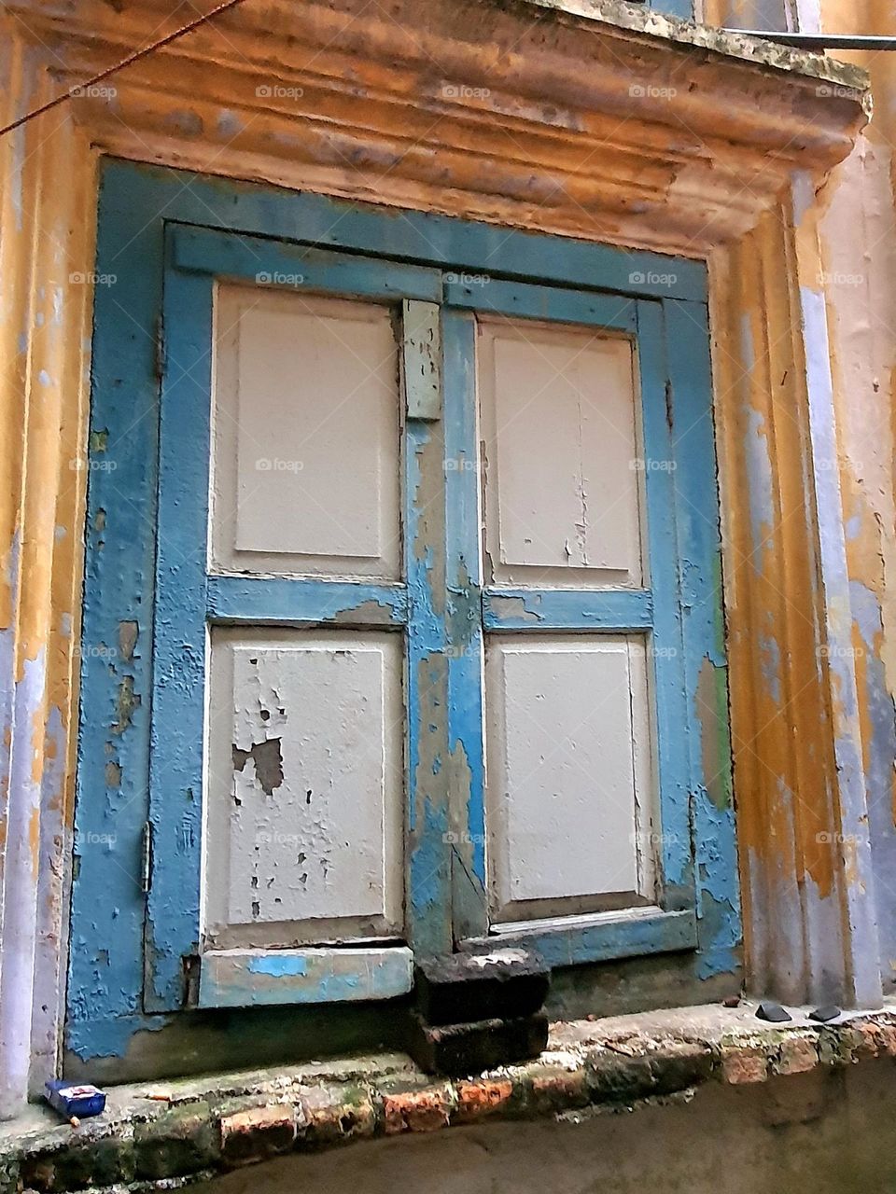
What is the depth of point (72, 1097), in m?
1.319
